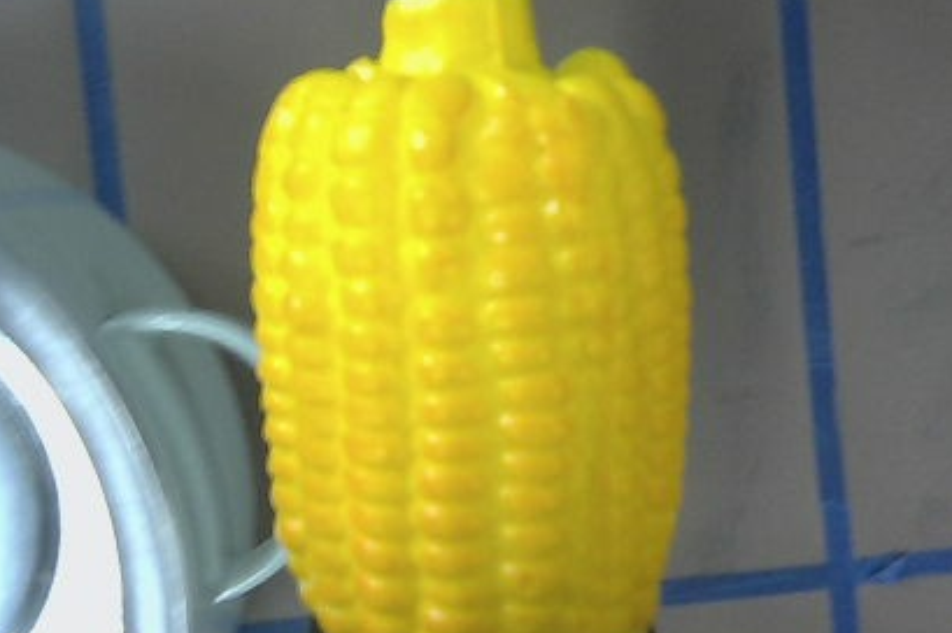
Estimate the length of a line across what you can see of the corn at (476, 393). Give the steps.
Real span ≈ 4.8 cm
Endpoints: (261, 393), (690, 393)
Span in pixels = 690 − 261 = 429 px
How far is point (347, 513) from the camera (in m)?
0.11
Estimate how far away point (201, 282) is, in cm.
37.4
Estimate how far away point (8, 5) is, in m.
0.38
